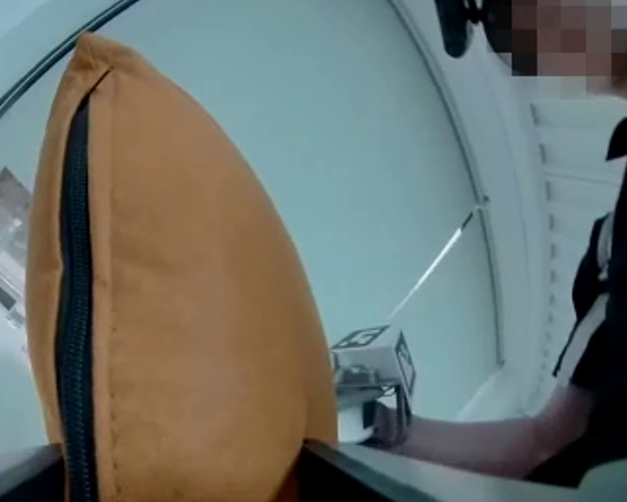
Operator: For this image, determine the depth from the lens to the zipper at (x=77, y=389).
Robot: 4.1 cm
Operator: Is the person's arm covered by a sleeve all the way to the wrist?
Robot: No, the forearm is bare.
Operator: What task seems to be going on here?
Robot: A gripper seems to be picking up or holding a soft, zipped item.
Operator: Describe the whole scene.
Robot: A puffy orange-brown item with a dark zipper stands upright close to the camera, between the dark tips of a gripper. On the right, a person in a dark top with white on the sleeve, their face blurred out, reaches toward a device topped by a block with black-and-white square markers. The background is a pale blue-green surface with curved edges.
